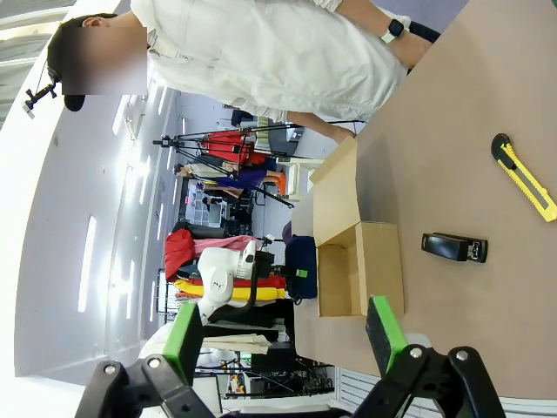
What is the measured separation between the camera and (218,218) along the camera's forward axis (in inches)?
226.72

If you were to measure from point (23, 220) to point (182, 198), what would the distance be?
3.876 m

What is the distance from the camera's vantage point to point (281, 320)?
7.095 feet

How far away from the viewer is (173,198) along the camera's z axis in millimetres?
5528

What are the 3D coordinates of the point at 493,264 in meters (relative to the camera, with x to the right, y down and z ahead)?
(0.297, 0.067, 0.362)

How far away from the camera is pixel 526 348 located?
280mm

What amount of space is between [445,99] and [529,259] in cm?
30.4

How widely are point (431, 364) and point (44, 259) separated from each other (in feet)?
9.483

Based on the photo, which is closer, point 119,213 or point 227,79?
point 227,79

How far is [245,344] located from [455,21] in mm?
2138

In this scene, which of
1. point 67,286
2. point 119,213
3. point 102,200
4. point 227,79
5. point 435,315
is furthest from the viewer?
point 119,213

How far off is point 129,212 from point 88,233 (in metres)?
1.741

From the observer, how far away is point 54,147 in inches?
84.78

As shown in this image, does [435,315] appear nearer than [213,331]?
Yes

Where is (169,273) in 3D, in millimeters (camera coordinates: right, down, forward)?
(-787, 408, 2150)

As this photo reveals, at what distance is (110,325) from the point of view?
12.749 ft

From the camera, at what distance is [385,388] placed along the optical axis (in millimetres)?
81

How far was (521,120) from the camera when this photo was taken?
1.031 ft

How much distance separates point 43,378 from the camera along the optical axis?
1.662 meters

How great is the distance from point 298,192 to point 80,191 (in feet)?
7.463

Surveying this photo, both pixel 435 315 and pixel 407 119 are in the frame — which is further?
pixel 407 119

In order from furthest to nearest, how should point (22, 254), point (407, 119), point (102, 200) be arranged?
1. point (102, 200)
2. point (22, 254)
3. point (407, 119)

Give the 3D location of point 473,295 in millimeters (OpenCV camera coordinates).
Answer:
(286, 117, 394)
